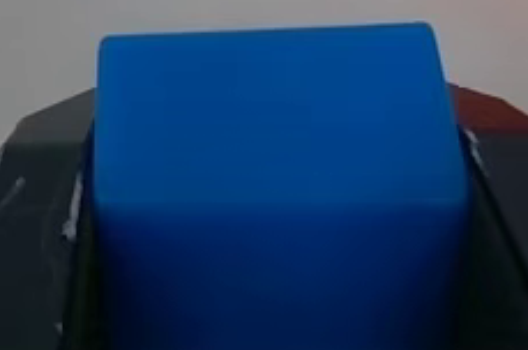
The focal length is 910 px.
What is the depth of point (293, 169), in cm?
7.1
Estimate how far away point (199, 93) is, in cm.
7.7
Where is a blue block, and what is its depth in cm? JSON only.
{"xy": [273, 192], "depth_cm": 7.1}
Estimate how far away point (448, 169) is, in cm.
7.1
